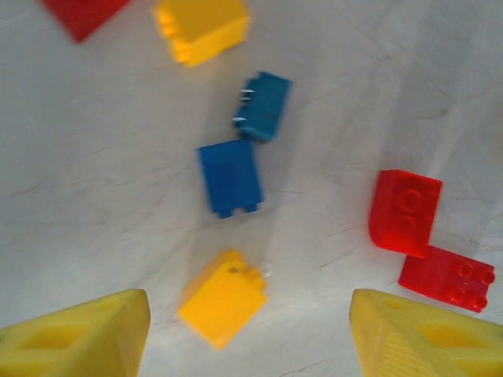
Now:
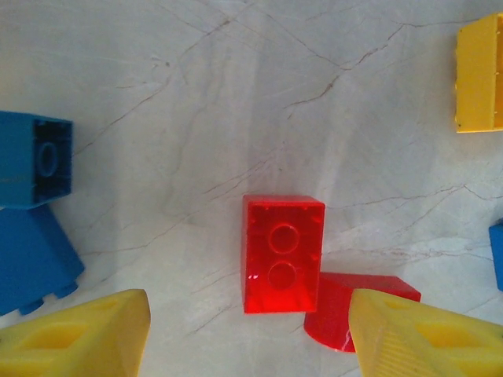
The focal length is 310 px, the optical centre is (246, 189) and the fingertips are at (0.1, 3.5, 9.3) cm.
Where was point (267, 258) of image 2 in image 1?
[398, 211]
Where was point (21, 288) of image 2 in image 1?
[225, 196]
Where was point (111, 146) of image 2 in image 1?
[299, 119]
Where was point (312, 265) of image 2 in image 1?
[426, 224]
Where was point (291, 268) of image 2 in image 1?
[412, 222]
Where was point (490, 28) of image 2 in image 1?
out of view
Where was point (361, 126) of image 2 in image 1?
[460, 143]
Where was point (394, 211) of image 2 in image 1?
[474, 209]
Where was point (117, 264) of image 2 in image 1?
[282, 202]
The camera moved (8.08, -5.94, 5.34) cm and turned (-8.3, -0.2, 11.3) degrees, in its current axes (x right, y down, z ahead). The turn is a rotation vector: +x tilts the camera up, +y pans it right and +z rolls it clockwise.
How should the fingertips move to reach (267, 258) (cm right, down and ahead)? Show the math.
In image 1: (398, 211)
Lens distortion: small
Without the rotation = (398, 211) rotated by (8.3, 0.2, -11.3) degrees = (397, 136)
Disparity in x = 397 - 267 = 130 px
Pixels from centre = 397 - 246 = 151 px
Depth = (focal length * move right - pixels from centre * move ahead) / disparity = (310 * 8.08 - 151 * 5.34) / 130 = (2504.8 - 806.34) / 130 = 1698.46 / 130 = 13.1 cm
Right of the camera = (x - centre x) * depth / focal length = (267 - 246) * 13.1 / 310 = 0.9 cm
Down from the camera = (y - centre y) * depth / focal length = (258 - 189) * 13.1 / 310 = 2.9 cm
From the fingertips = (right, down, depth) - fingertips = (0.9, 2.9, 13.1) - (0.1, 3.5, 9.3) = (0.8, -0.6, 3.8) cm
Between the fingers? no
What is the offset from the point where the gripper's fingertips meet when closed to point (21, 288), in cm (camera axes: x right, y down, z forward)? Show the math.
In image 1: (225, 196)
Lens distortion: small
Without the rotation = (225, 196) rotated by (8.3, 0.2, -11.3) degrees = (223, 155)
Disparity in x = 223 - 21 = 202 px
Pixels from centre = 223 - 246 = -23 px
Depth = (focal length * move right - pixels from centre * move ahead) / disparity = (310 * 8.08 - (-23) * 5.34) / 202 = (2504.8 - (-122.82)) / 202 = 2627.62 / 202 = 13.0 cm
Right of the camera: about -9.6 cm
Down from the camera: about 4.2 cm
From the fingertips = (right, down, depth) - fingertips = (-9.6, 4.2, 13.0) - (0.1, 3.5, 9.3) = (-9.7, 0.7, 3.7) cm
Between the fingers? no
